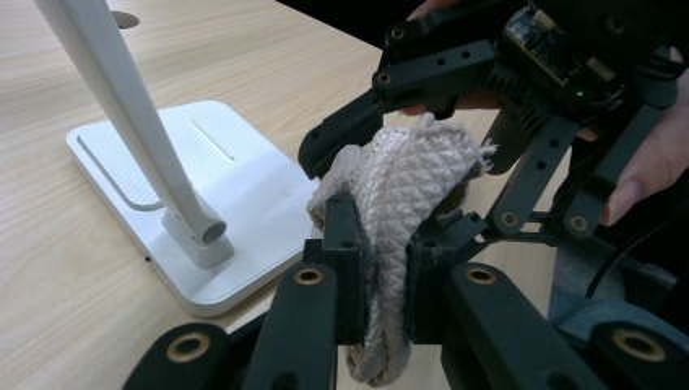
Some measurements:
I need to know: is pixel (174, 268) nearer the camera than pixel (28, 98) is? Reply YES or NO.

YES

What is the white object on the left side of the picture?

A desk lamp

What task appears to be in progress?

Handling a cloth with two grippers

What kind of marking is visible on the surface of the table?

Wood grain

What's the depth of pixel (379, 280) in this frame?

85 millimetres

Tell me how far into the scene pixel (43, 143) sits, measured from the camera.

251 millimetres

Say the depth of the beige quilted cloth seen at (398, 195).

84 millimetres

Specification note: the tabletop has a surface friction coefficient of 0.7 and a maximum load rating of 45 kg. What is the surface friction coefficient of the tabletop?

0.7

